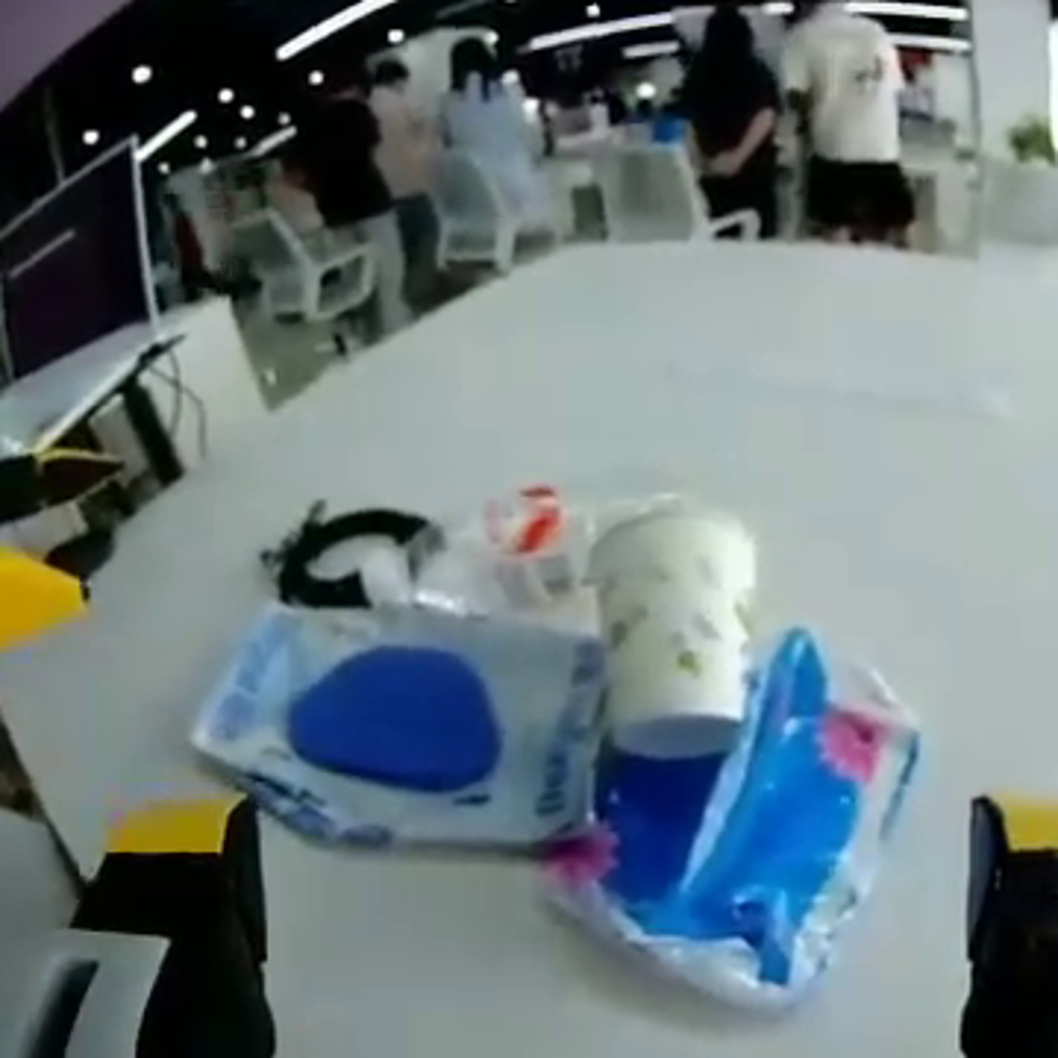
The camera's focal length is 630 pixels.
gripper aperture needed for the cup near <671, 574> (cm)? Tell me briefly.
roughly 5.4 cm

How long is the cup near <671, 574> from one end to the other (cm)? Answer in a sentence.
I'd put the cup near <671, 574> at 9.4 cm.

